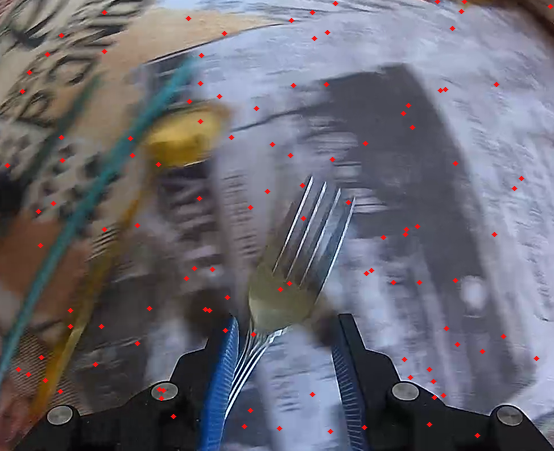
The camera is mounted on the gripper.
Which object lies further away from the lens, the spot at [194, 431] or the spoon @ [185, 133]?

spoon @ [185, 133]

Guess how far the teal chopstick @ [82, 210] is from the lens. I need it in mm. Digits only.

141

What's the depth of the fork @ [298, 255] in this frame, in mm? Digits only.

134

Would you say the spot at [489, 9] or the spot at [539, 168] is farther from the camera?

spot at [489, 9]

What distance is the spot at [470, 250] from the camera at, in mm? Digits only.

132

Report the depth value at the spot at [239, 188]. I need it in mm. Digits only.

144

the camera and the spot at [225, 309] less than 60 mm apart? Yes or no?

no

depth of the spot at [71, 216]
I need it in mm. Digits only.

141

